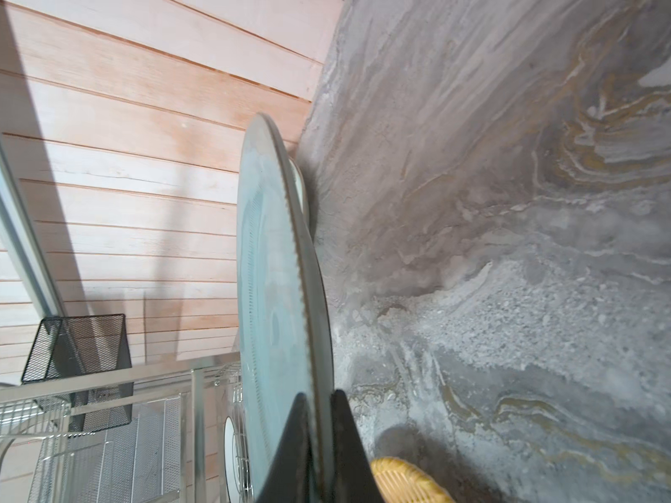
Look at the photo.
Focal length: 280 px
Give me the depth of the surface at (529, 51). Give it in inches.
The surface at (529, 51) lies at roughly 6.5 inches from the camera.
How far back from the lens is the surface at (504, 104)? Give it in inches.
Along the camera's viewing axis, the surface at (504, 104) is 7.0 inches out.
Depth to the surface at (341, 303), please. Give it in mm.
In this image, the depth of the surface at (341, 303) is roughly 325 millimeters.
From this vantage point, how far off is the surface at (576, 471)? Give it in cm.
The camera sees the surface at (576, 471) at a depth of 14.8 centimeters.
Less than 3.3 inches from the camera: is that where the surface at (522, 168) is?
No
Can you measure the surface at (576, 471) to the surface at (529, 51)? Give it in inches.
The actual distance between the surface at (576, 471) and the surface at (529, 51) is close to 8.2 inches.
